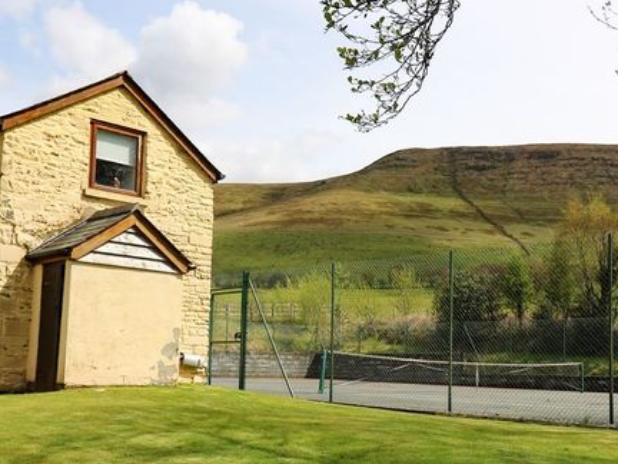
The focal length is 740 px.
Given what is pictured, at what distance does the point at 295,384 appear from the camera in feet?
94.3

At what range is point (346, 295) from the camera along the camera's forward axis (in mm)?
35050

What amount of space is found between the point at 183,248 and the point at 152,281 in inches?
135

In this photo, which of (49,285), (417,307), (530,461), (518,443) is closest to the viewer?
(530,461)

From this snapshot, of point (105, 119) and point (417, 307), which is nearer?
point (105, 119)

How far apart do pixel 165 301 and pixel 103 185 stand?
4015 millimetres

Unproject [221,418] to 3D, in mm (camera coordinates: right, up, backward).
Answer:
(-1395, -2983, -11627)

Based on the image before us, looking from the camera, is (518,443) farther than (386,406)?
No

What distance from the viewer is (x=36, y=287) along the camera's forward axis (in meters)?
17.8

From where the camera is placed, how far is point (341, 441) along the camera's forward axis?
9.30 m

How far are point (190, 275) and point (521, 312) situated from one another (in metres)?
16.3

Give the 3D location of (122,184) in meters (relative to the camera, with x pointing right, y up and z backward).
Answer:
(-5.04, 1.24, -20.47)

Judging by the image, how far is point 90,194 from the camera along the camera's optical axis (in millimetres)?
19452

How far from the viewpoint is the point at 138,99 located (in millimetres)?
20859

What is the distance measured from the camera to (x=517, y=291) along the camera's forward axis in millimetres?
34246

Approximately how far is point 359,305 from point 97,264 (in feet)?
62.0

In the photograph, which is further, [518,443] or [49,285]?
[49,285]

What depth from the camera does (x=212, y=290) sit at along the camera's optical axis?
2168 cm

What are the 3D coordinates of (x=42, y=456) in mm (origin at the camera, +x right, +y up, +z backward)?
(-3117, -2630, -8564)

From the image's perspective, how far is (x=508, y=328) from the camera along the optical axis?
96.5 ft

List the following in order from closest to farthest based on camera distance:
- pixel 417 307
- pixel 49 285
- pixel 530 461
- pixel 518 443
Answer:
pixel 530 461, pixel 518 443, pixel 49 285, pixel 417 307

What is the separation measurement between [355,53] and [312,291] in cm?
3354

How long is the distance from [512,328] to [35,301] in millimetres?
18709
